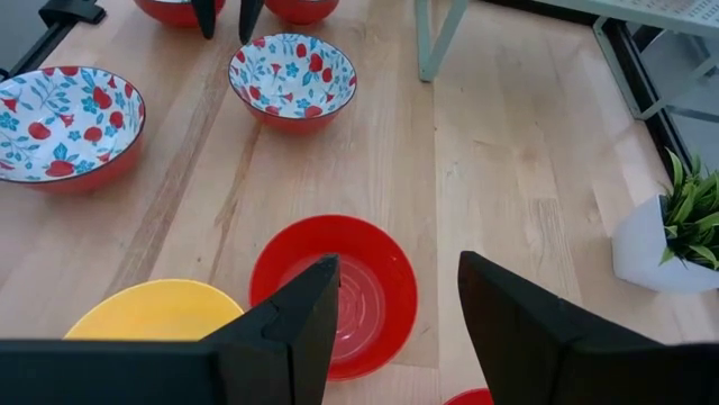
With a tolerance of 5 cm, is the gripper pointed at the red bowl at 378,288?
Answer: no
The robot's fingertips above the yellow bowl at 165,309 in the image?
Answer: yes
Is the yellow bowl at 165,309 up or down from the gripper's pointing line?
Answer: down
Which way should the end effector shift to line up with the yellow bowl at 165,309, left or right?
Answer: left
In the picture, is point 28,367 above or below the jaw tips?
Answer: below
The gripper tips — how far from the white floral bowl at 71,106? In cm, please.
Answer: approximately 35.4 cm
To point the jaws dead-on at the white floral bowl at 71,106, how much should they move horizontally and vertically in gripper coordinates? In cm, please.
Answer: left by 26.7 cm, then up by 2.6 cm
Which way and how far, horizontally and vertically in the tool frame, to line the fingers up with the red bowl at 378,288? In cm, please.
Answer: right by 0.3 cm, then down by 11.3 cm
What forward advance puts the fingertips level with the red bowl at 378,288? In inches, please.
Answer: approximately 6.3 in
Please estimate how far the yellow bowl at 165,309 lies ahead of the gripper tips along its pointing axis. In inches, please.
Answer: approximately 4.4 in
